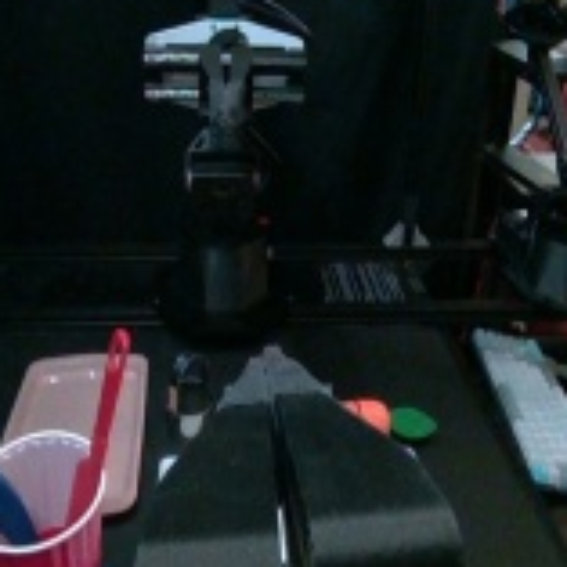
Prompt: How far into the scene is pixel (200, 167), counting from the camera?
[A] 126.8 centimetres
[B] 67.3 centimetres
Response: B

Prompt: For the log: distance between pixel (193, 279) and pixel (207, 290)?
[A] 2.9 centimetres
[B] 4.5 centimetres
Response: A

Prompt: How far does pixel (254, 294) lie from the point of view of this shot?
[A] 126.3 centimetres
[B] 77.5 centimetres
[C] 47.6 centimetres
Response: B

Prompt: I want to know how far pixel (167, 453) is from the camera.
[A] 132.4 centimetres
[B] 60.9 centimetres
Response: B

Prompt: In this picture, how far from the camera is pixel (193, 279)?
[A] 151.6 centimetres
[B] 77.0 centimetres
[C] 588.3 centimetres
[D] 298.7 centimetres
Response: B

